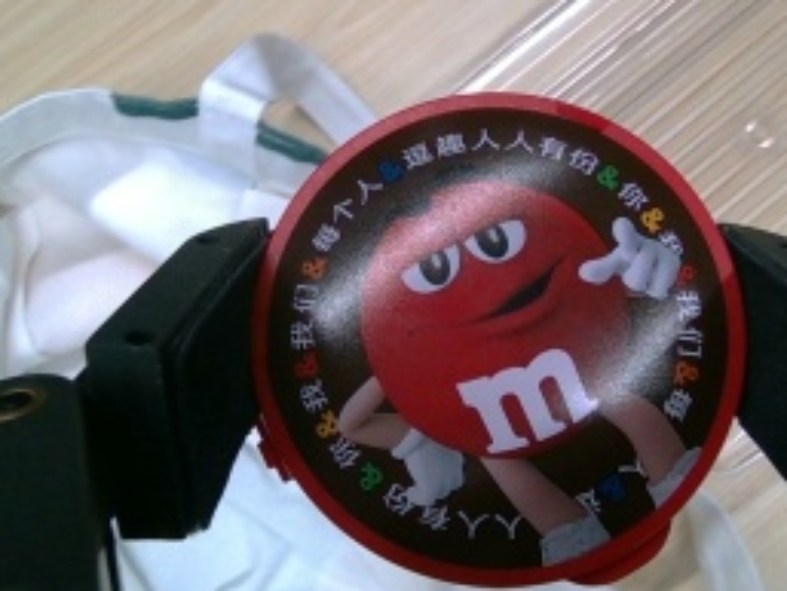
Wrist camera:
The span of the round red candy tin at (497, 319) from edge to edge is 5.8 centimeters.
